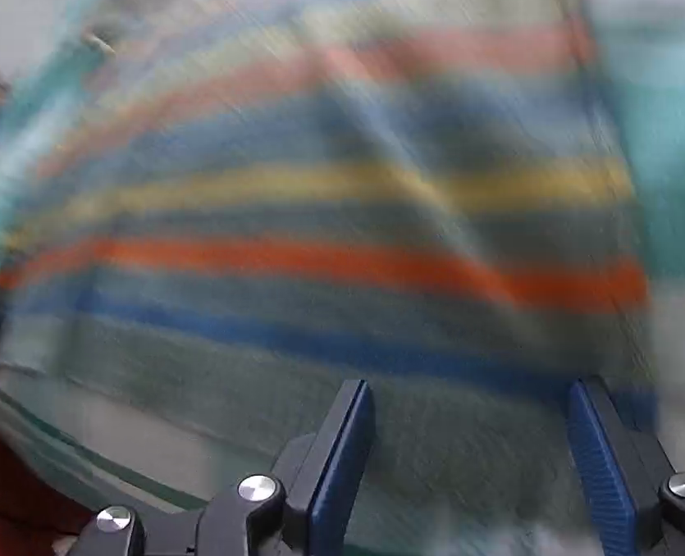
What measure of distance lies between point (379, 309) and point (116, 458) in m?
0.12

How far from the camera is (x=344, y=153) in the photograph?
0.15 metres

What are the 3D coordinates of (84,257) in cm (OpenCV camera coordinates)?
(-11.9, -0.8, 20.9)

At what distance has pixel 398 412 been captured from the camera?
0.398 feet

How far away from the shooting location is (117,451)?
170 mm

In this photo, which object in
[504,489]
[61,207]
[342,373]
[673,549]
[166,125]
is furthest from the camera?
[61,207]

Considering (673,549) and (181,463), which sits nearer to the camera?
(673,549)

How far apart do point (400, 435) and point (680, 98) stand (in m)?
0.12

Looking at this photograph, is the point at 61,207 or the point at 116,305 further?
the point at 61,207

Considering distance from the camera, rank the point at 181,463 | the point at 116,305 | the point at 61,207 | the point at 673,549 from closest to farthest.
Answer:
1. the point at 673,549
2. the point at 181,463
3. the point at 116,305
4. the point at 61,207

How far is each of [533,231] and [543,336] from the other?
0.087ft

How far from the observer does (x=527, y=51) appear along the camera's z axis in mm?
138

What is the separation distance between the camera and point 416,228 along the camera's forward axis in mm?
134

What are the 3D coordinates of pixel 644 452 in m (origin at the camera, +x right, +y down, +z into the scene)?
(0.052, 0.032, 0.075)

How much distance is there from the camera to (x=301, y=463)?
0.09 meters

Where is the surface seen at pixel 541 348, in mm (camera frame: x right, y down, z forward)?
(45, 17, 110)

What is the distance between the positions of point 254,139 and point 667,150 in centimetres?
13.6

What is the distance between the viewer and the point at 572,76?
0.13 m

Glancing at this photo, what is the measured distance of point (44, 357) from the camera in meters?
0.20

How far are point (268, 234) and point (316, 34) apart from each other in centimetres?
9.1

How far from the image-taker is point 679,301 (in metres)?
0.10

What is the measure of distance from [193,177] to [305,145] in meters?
0.05

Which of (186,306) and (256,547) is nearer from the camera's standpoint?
(256,547)
